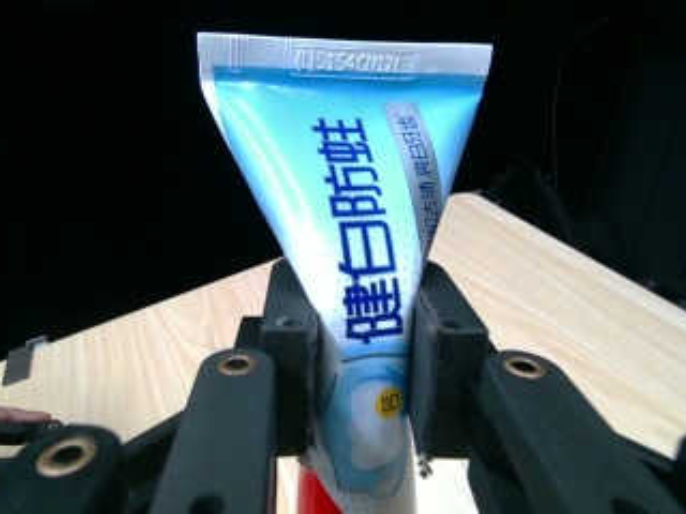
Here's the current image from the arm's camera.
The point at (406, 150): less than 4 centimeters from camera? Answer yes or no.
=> No.
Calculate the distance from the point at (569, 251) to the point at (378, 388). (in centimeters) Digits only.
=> 43.2
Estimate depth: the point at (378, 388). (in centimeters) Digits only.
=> 8.5
